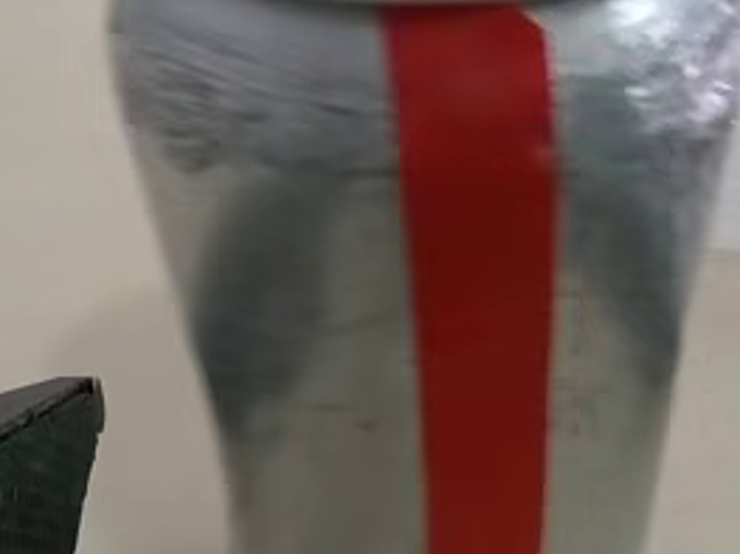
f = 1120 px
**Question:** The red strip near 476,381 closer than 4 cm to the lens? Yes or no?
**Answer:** No

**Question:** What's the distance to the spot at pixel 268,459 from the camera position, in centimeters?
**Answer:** Approximately 9.4 cm

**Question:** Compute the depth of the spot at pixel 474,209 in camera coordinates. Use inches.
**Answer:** Approximately 2.9 in

